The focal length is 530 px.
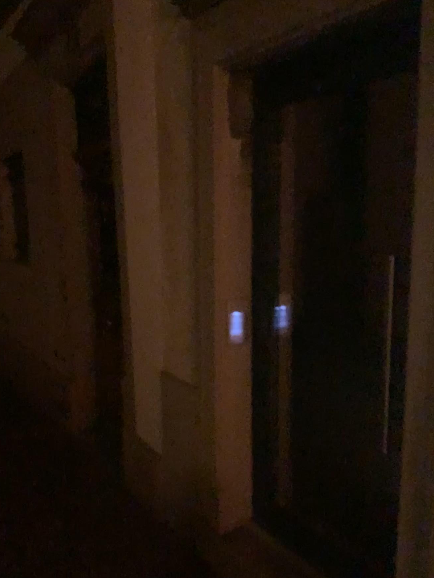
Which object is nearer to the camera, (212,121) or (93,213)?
(212,121)

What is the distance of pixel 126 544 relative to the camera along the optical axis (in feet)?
8.43

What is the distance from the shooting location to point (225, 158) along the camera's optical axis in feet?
6.97

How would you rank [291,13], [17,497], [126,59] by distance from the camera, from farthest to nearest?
1. [17,497]
2. [126,59]
3. [291,13]

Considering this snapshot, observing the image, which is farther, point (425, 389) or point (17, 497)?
point (17, 497)

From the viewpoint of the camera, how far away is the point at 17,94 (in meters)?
4.36

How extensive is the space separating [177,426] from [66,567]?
0.80 metres

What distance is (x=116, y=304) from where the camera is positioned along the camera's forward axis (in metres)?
3.74

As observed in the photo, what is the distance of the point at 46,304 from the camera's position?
442 cm

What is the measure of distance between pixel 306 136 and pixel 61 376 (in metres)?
3.10

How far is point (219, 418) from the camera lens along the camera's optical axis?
226 centimetres

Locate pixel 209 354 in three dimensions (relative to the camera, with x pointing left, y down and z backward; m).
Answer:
(0.03, 0.27, -2.24)

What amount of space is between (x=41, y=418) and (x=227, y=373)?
2745 millimetres

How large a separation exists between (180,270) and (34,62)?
7.70 ft

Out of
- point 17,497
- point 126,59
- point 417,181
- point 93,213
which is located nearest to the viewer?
point 417,181

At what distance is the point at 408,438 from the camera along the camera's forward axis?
1.42m

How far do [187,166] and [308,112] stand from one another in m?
0.61

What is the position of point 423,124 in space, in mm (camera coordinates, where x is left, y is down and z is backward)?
(-506, -405, -1317)

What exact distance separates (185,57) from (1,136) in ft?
9.90

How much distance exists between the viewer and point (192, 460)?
2468 millimetres

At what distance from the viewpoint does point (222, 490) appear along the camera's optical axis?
2.30 metres

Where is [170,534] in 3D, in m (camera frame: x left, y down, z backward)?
(0.23, 1.20, -2.59)

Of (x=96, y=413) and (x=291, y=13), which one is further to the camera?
(x=96, y=413)
